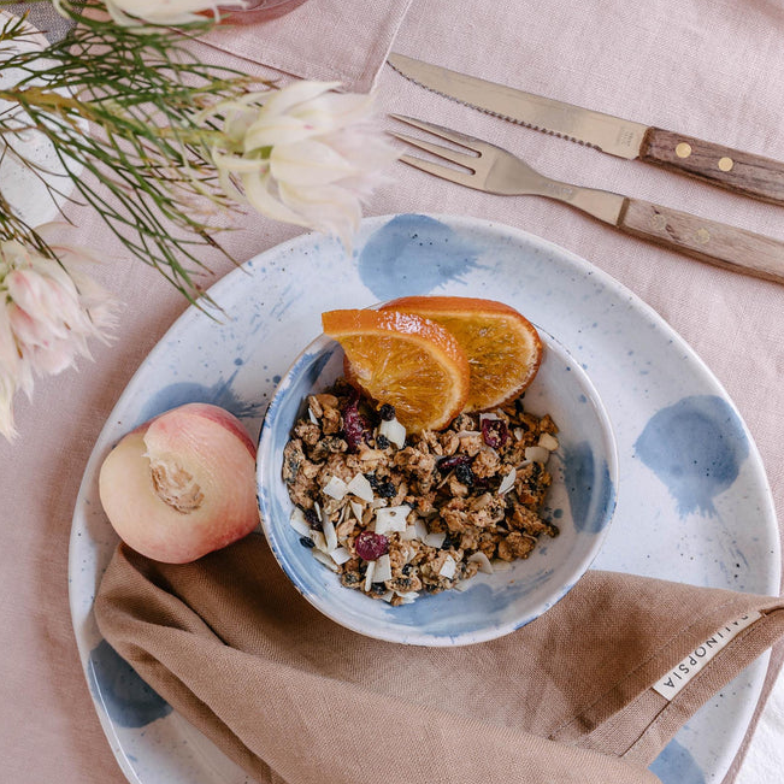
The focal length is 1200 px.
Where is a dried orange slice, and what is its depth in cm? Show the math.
Pixel: (484, 343)
Edges: (414, 295), (531, 382)
Apparent size = √((531 − 414)² + (382 − 295)²) = 146 px
Actual size ≈ 5.5 cm
Depth = focal length × actual size / apparent size = 1200 × 5.5 / 146 = 45.2 cm
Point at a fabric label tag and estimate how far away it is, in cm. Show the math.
Pixel: (702, 655)
Edges: (658, 693), (758, 611)
Apparent size = √((758 − 658)² + (693 − 611)²) = 129 px
Actual size ≈ 5.0 cm
Depth = focal length × actual size / apparent size = 1200 × 5.0 / 129 = 46.5 cm
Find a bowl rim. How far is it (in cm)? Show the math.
Pixel: (437, 637)
Edges: (259, 511), (612, 514)
Apparent size = √((612 − 259)² + (514 − 511)²) = 353 px
Actual size ≈ 13.2 cm
Depth = focal length × actual size / apparent size = 1200 × 13.2 / 353 = 44.9 cm
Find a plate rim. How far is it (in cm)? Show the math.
Pixel: (367, 227)
Edges: (77, 502), (732, 408)
Apparent size = √((732 − 77)² + (502 − 408)²) = 662 px
Actual size ≈ 27.6 cm
Depth = focal length × actual size / apparent size = 1200 × 27.6 / 662 = 50.0 cm
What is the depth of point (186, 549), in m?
0.485
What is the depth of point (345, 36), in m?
0.527
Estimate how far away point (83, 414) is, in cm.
53.2
